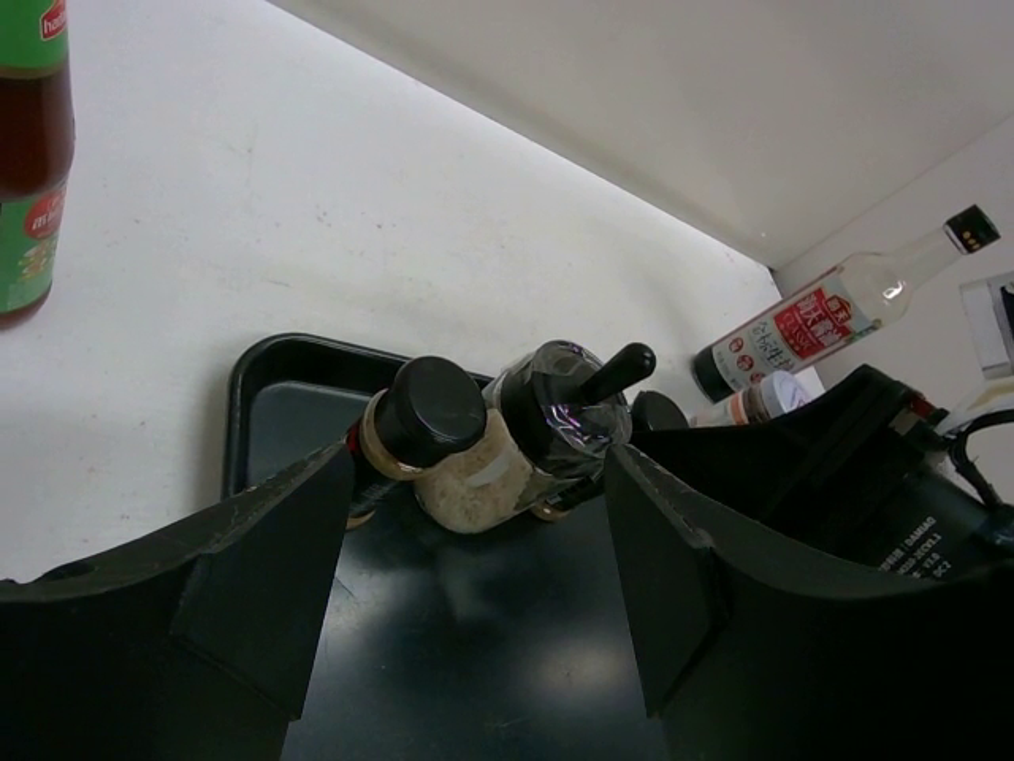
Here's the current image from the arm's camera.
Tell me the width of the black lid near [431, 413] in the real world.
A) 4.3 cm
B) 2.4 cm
A)
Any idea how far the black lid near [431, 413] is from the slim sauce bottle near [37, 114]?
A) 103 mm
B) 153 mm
B)
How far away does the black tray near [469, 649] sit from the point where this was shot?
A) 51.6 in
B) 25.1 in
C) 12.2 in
C)
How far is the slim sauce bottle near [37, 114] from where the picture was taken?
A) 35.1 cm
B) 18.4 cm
B)
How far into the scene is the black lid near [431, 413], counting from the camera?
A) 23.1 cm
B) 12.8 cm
A)
